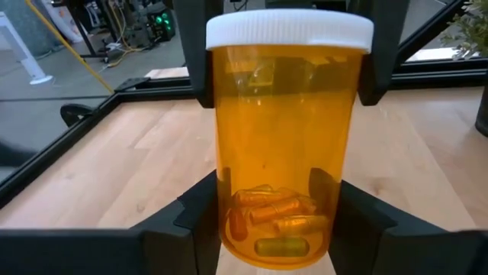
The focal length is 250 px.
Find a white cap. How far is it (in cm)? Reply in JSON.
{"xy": [284, 26], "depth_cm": 5.2}
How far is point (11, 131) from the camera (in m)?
2.44
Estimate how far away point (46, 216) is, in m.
0.30
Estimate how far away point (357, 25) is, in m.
0.06
